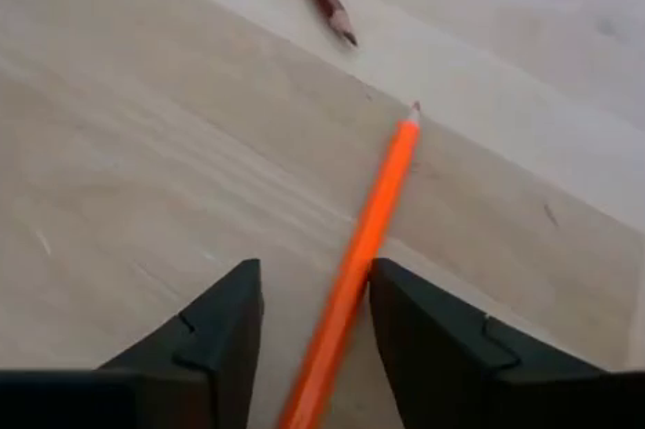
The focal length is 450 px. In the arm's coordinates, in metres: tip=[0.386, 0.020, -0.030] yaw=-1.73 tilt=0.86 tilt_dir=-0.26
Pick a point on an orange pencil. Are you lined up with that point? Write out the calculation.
Orange pencil: pixel (358, 248)
Spot straight below the gripper: (313, 277)
Offset right in the picture ≈ 0.007 m
Offset up in the picture ≈ 0.002 m
Picture right, in the arm's axes = (cos(yaw), sin(yaw)) = (cos(-1.73), sin(-1.73)) = (-0.159, -0.987)
Picture up, in the arm's axes = (-sin(yaw), cos(yaw)) = (0.987, -0.159)
Move = offset right × picture right + offset up × picture up = 0.007 × (-0.159, -0.987) + 0.002 × (0.987, -0.159) = (0.001, -0.007) m
New position = tip + move = (0.386, 0.020) + (0.001, -0.007) = (0.387, 0.013) m
Length of the move = √(0.001² + (-0.007)²) = 0.007 m
Lined up (within 0.02 m)? 0.007 < 0.02, so yes
